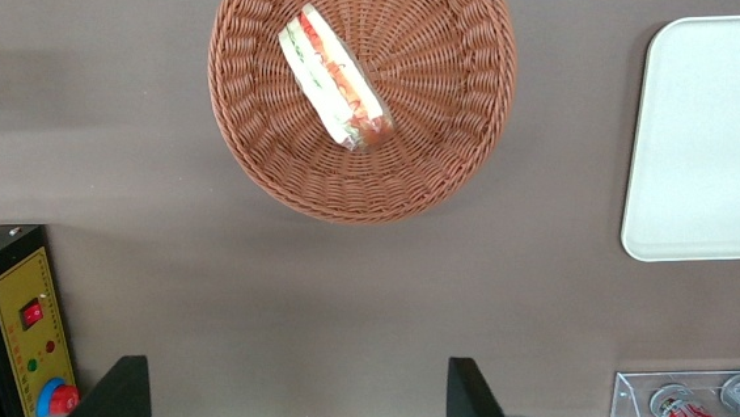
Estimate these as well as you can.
1. Planning a pinch grasp on the sandwich: how wide is it in inches? Answer in a sentence.
Measured across, the sandwich comes to 2.1 in.
2. what is distance of the round reddish-brown wicker basket to the camera
(in inches) Answer in a sentence.
The round reddish-brown wicker basket has a depth from the camera of 20.3 in.
3. What's the z-distance of the red button from the camera in inches? Answer in a sentence.
Looking through the camera, the red button is about 21.8 in away.
4. Where along the depth axis is the sandwich, counting from the camera in inches? Answer in a sentence.
Measured from the camera, the sandwich is 17.5 in away.
5. what depth is the cream tray at
(in inches) Answer in a sentence.
The estimated depth of the cream tray from the camera is 21.5 in.
